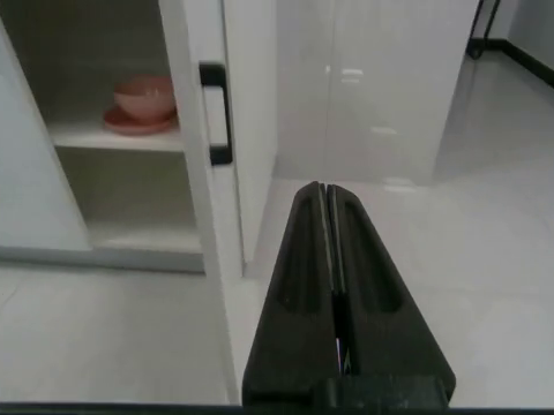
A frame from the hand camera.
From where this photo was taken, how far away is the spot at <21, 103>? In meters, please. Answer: 0.761 m
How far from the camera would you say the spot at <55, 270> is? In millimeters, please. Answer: 1090 mm
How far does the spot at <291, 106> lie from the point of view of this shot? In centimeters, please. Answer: 134.1 cm
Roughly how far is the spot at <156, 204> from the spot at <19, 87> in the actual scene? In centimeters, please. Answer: 44.4 cm
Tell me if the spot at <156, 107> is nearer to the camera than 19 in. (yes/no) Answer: no
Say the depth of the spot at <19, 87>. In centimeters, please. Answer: 73.8 cm
